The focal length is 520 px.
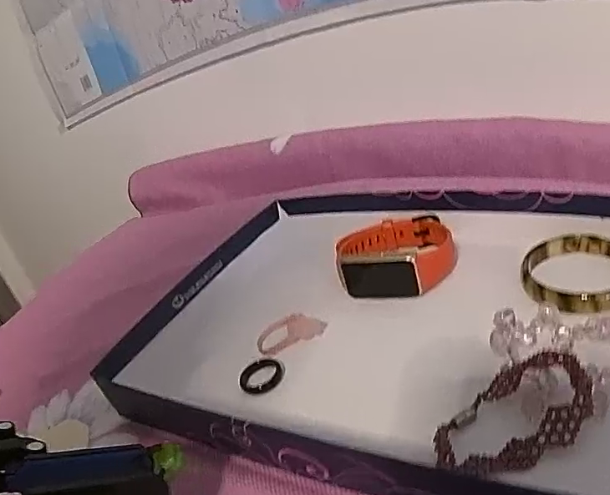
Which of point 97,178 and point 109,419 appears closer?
point 109,419

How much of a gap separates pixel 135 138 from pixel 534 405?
614 mm

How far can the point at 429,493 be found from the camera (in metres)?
0.141

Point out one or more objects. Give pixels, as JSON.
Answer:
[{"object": "dark red beaded bracelet", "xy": [518, 419]}]

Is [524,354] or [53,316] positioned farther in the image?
[53,316]

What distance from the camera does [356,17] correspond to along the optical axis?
0.388 m

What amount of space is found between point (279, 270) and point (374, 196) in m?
0.078

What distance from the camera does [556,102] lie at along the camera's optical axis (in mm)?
324

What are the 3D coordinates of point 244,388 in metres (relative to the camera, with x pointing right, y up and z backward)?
(-0.030, -0.067, -0.240)

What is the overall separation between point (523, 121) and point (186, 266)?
0.893 ft

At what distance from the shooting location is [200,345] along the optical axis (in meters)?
0.292

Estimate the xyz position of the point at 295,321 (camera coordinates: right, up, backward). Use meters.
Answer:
(-0.005, -0.040, -0.272)

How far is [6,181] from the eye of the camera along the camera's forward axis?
3.470ft

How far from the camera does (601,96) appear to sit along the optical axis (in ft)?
0.984

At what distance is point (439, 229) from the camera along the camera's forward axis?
28.9 centimetres

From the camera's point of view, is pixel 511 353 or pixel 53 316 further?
pixel 53 316

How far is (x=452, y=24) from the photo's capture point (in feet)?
1.129

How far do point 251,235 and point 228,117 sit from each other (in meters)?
0.228
